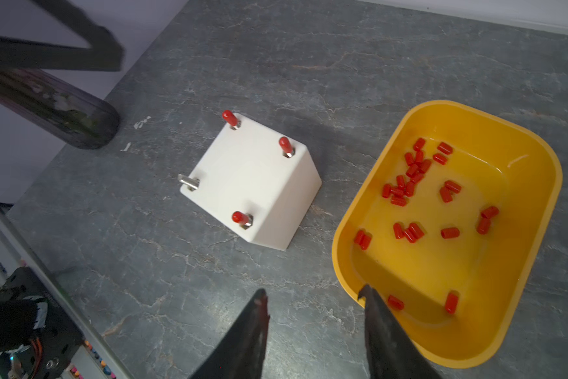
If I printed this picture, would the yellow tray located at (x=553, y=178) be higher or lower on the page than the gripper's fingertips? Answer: Higher
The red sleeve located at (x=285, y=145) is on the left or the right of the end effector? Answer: Left
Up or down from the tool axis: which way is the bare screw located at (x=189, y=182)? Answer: Down
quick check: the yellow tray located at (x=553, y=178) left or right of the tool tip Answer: Right
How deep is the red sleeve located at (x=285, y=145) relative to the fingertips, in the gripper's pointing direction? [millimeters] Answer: Around 147 mm
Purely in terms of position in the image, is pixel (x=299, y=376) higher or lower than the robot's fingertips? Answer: Lower
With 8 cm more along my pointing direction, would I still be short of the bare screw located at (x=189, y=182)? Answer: Yep
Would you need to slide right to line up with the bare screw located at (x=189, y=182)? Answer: Nope
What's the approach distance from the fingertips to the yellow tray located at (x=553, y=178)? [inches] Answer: Around 5.5 in
